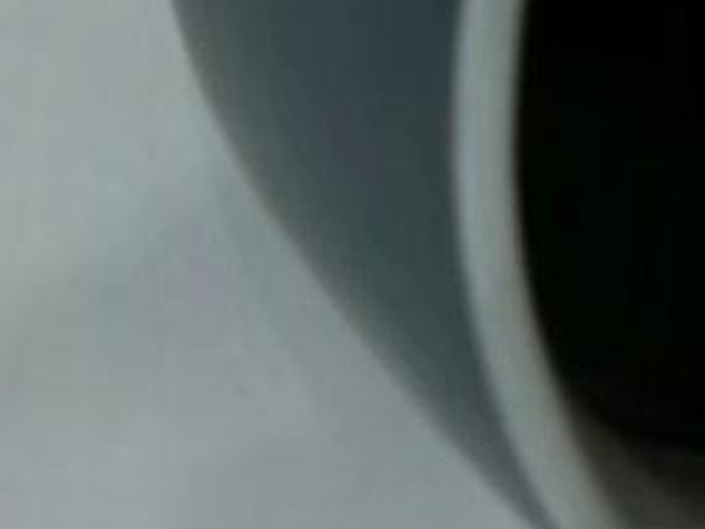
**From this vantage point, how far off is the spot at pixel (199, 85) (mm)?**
163 mm

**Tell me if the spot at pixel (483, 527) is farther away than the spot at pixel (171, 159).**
yes

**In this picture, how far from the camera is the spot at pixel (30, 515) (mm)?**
181 mm

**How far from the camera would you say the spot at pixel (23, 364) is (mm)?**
173 mm

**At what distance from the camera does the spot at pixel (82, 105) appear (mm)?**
163 mm

